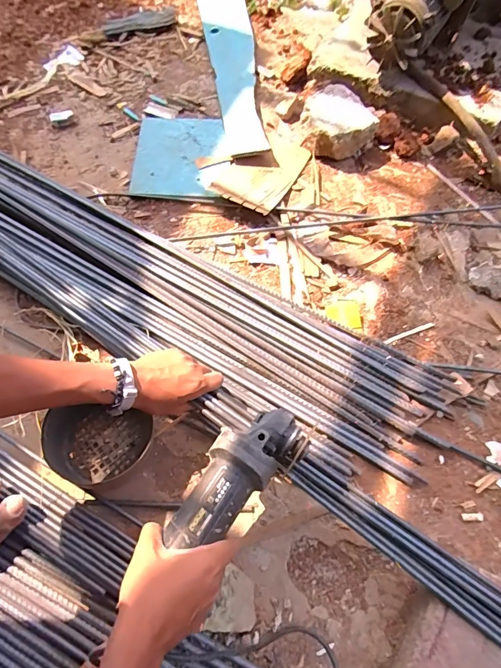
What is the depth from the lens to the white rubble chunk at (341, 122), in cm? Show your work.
Edges: (338, 84), (338, 161)
True size across the line of sight ~ 16.4 cm
Size in the image = 161 - 84 = 77 px
Focal length ~ 390 px
Distance from the camera = focal length * true size / size in the image = 390 * 16.4 / 77 = 83.1 cm
